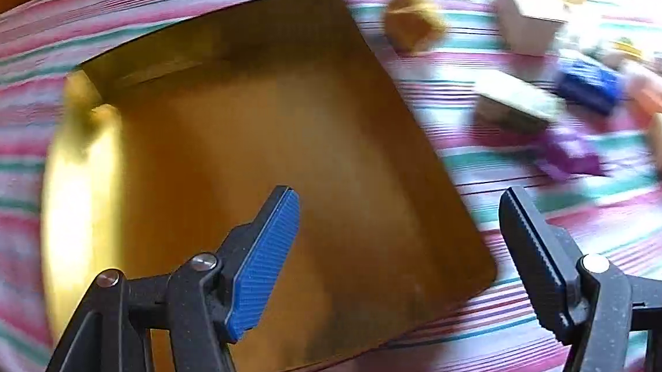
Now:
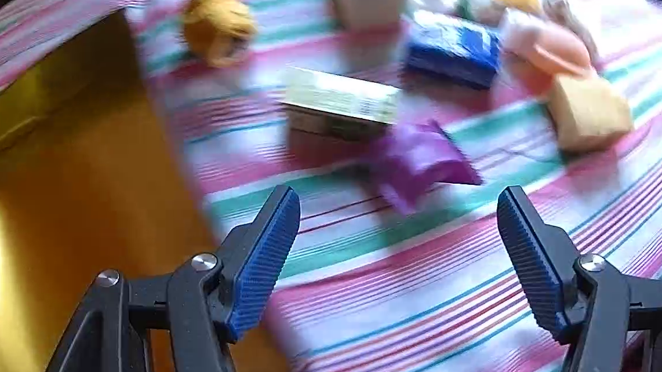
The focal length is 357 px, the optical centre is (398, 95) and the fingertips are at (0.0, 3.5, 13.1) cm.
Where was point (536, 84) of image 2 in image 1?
[641, 119]
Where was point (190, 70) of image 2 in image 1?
[384, 53]
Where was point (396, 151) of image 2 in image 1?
[560, 142]
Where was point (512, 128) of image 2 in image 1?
[623, 148]
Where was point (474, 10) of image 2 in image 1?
[602, 54]
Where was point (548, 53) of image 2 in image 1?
[653, 96]
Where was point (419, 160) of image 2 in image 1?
[576, 150]
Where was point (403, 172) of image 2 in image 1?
[565, 157]
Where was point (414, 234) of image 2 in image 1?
[558, 208]
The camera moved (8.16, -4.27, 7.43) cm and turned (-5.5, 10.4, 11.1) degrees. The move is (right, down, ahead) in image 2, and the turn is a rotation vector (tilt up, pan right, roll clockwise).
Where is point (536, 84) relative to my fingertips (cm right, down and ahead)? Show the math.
In image 1: (641, 119)
Lens distortion: too large to triangulate
Depth ≈ 29.6 cm
Right of the camera ≈ 12.1 cm
Down from the camera ≈ -0.9 cm
Offset = (right, down, depth) − fingertips = (12.1, -0.9, 29.6) − (0.0, 3.5, 13.1) = (12.1, -4.4, 16.5) cm
Would the fingertips close on that exact spot? no
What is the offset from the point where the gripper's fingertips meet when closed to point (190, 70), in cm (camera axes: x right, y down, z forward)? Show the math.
In image 1: (384, 53)
Lens distortion: too large to triangulate
Depth ≈ 25.0 cm
Right of the camera ≈ -16.6 cm
Down from the camera ≈ -1.9 cm
Offset = (right, down, depth) − fingertips = (-16.6, -1.9, 25.0) − (0.0, 3.5, 13.1) = (-16.6, -5.4, 11.9) cm
Would the fingertips close on that exact spot? no
